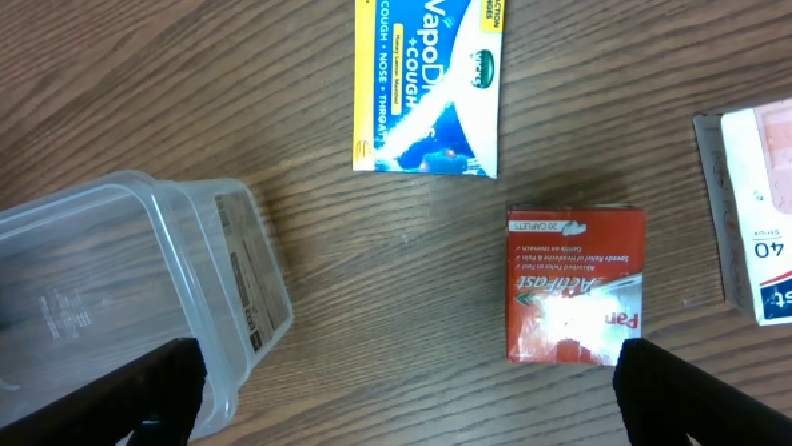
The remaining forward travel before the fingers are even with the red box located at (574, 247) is 12.7 cm.
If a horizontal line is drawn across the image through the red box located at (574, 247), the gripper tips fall below it.
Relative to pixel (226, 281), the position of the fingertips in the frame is lower.
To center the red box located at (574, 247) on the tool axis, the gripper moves 9.0 cm right and 4.5 cm down.
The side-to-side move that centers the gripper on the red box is 9.0 cm right.
